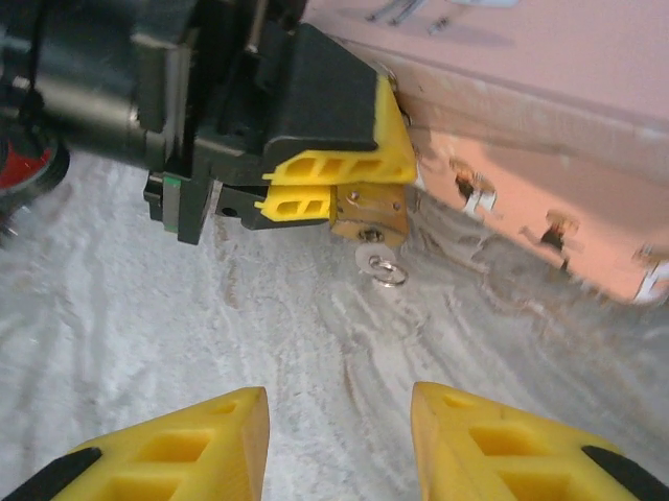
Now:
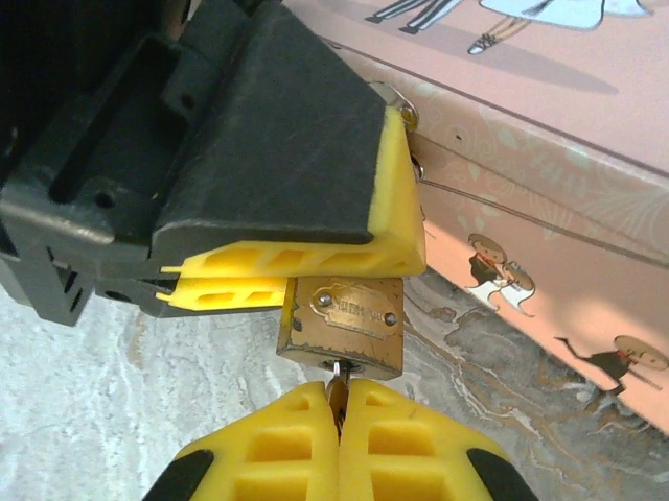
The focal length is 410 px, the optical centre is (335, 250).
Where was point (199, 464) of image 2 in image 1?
on the gripper
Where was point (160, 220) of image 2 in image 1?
[267, 139]
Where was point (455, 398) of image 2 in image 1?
[481, 299]
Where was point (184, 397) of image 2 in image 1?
[271, 323]
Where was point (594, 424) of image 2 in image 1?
[595, 304]
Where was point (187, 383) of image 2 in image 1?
[272, 313]
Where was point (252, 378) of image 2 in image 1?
[321, 304]
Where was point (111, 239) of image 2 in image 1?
[243, 152]
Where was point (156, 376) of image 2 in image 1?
[248, 311]
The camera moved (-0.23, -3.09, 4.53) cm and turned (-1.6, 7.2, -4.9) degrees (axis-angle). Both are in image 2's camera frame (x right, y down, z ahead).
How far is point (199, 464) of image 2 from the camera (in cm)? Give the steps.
Match in image 1: it moves with the camera, so can't triangulate
Depth by eye ≈ 6.0 cm
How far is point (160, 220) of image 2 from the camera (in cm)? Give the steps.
Match in image 1: (267, 139)
Lens distortion: small
Without the rotation = (267, 139) rotated by (1.6, -7.2, 4.9) degrees = (223, 115)
Disparity in y = 115 - 220 = -105 px
Pixels from centre = 115 - 250 = -135 px
Depth = (focal length × move down - pixels from centre × move ahead) / disparity = (410 × (-3.09) - (-135) × 4.53) / (-105) = (-1266.9 - (-611.55)) / (-105) = -655.35 / (-105) = 6.2 cm
